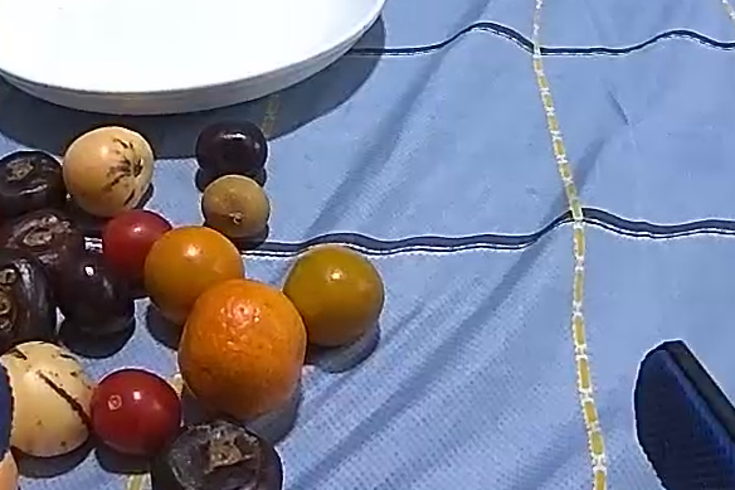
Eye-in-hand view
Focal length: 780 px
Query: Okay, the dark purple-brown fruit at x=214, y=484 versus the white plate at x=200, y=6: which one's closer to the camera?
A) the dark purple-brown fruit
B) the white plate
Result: A
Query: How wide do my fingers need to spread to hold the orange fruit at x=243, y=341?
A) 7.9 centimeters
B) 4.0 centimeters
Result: B
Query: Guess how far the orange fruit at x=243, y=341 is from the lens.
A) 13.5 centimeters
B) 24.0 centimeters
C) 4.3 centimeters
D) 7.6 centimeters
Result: B
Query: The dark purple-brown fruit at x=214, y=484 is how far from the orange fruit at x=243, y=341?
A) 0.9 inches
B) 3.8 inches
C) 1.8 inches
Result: C
